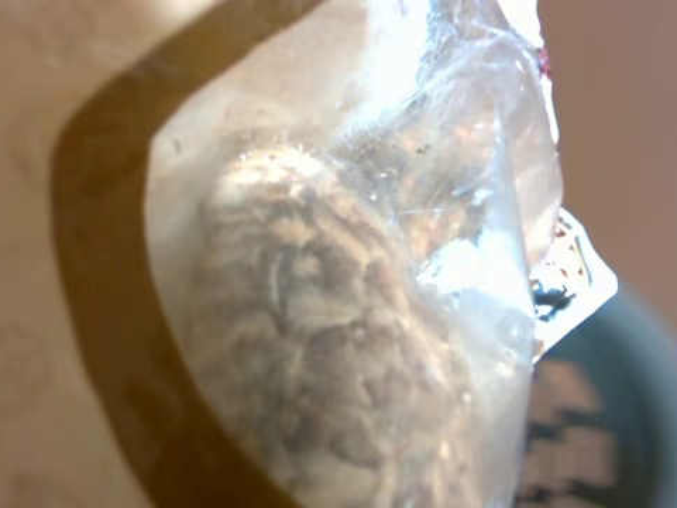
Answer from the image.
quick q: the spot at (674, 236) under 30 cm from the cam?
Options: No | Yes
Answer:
No
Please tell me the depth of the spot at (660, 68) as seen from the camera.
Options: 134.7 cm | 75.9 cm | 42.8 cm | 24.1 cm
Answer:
42.8 cm
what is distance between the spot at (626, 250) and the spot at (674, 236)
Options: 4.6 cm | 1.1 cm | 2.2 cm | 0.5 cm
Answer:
4.6 cm
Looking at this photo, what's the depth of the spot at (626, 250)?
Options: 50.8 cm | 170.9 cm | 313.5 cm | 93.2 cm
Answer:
50.8 cm
